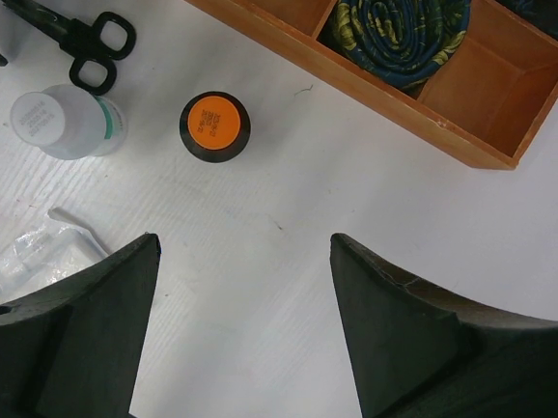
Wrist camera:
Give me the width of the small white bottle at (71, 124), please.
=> 4.3 centimetres
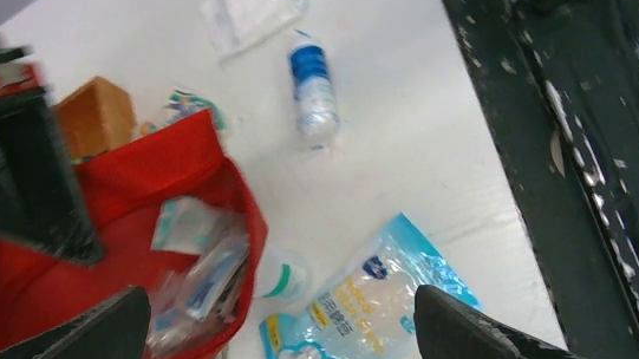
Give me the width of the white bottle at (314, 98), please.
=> 3.4 centimetres
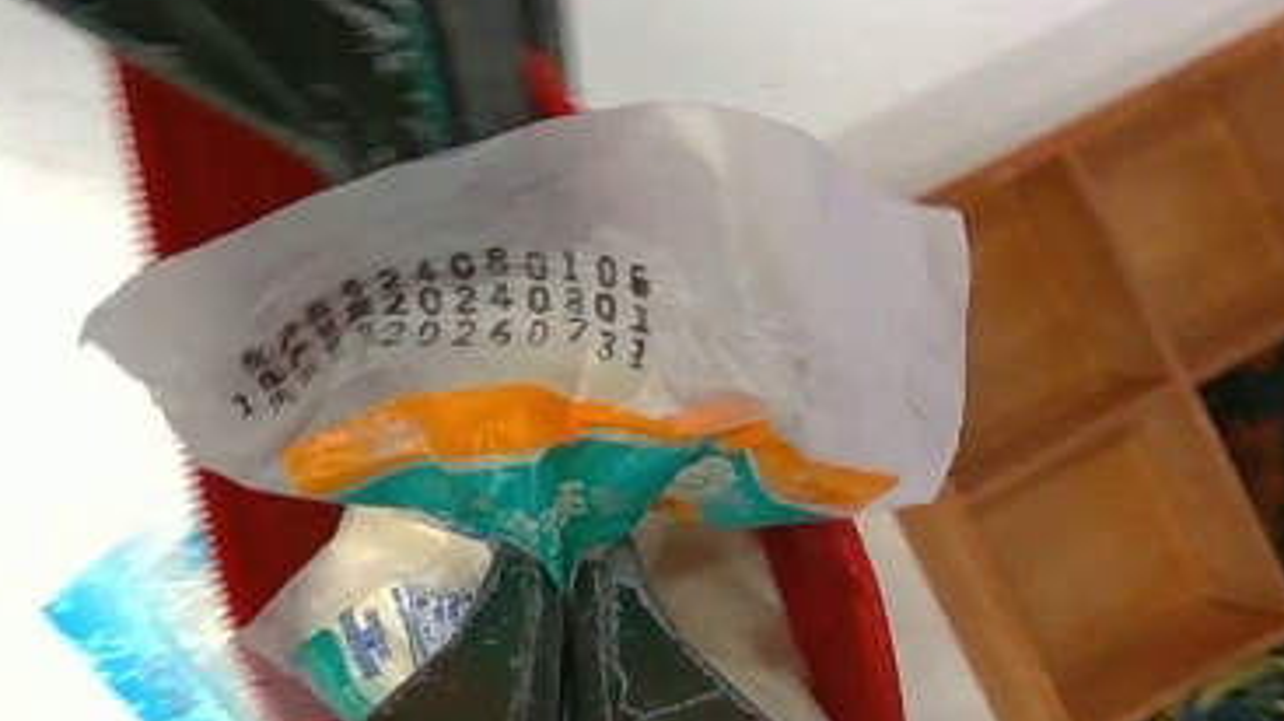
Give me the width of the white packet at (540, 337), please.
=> 3.9 centimetres
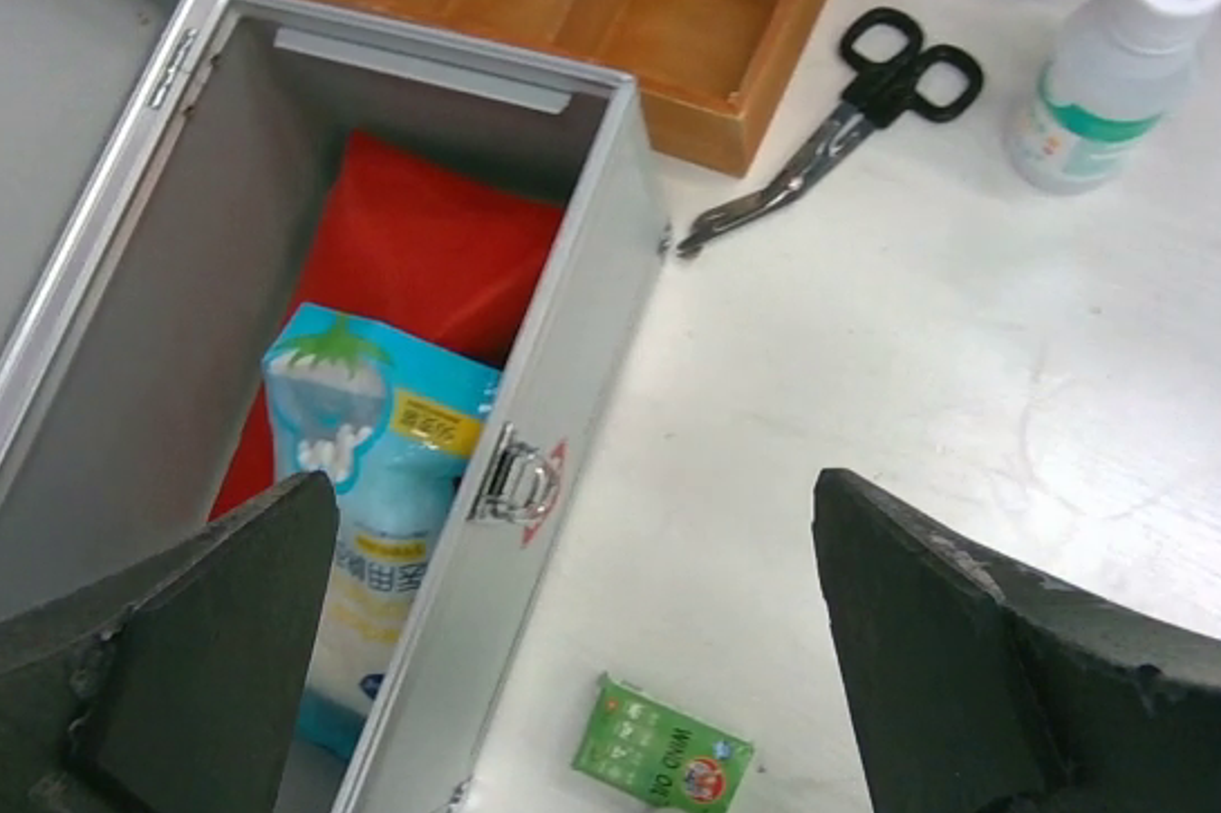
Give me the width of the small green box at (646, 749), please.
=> 3.3 centimetres
